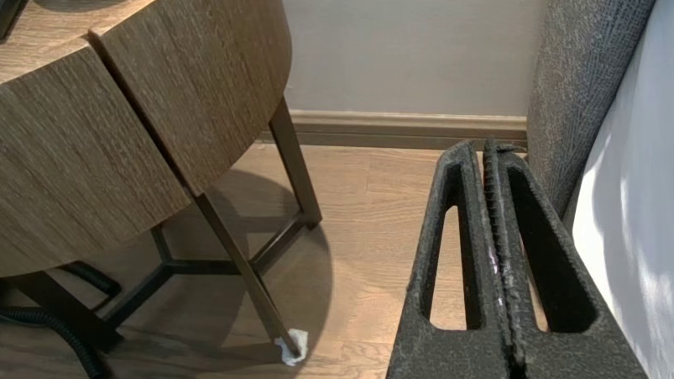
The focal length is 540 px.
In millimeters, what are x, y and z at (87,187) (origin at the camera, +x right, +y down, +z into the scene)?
(-155, -1, 369)

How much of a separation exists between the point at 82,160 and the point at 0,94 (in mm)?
63

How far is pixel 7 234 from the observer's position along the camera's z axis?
1.201 feet

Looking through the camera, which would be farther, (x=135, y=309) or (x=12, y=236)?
(x=135, y=309)

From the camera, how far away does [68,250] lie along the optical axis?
0.40 metres

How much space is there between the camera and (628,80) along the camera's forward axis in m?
0.34

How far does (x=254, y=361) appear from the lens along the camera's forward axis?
2.484ft

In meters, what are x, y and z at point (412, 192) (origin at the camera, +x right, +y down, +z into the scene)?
(0.127, 0.006, 0.905)

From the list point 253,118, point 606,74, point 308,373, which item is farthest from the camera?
point 308,373

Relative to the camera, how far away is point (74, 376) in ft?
2.50

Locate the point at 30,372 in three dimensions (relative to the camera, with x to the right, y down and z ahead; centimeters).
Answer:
(-39.4, 23.8, 77.7)

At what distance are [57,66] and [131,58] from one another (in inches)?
1.56

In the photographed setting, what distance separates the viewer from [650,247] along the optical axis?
1.059 ft

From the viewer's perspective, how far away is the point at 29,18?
332 mm

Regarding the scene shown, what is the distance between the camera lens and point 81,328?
0.76 metres

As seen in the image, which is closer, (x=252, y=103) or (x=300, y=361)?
(x=252, y=103)

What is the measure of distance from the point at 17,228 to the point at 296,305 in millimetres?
478

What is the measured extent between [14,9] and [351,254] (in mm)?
589

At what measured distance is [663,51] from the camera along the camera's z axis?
0.971 ft

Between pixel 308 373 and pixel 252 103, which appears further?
pixel 308 373

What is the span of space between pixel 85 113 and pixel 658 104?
0.34 meters

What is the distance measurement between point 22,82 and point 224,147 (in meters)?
0.15

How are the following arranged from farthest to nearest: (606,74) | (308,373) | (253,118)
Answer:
(308,373)
(253,118)
(606,74)
